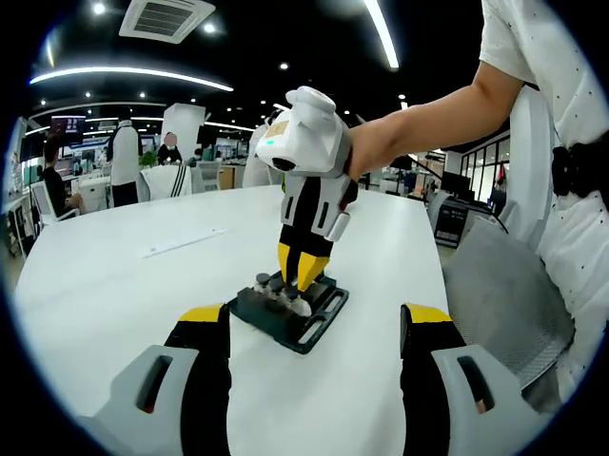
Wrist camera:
Depth check: which is nearer the camera, point [326, 158] or the vise at [303, 324]?
Answer: point [326, 158]
How far from the camera would you say point [174, 154] is (millimetres)? Number only.
Answer: 2698
How far is point [282, 290] to point [293, 376] (millimetres)? Number only.
Answer: 110
